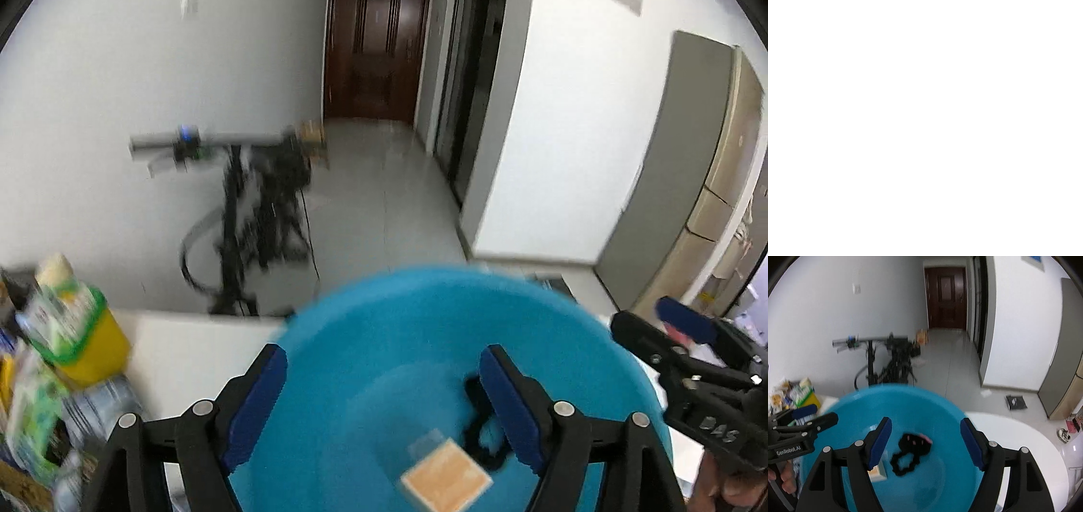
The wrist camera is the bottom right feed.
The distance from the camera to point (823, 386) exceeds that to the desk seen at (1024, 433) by four hundred thirty millimetres.
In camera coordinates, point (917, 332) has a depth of two thousand six hundred thirty-six millimetres.
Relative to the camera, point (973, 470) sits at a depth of one hundred twenty-seven millimetres.
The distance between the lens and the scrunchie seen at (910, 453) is two hundred thirty-three millimetres.
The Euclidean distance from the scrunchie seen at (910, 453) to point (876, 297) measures one thousand five hundred twenty millimetres.
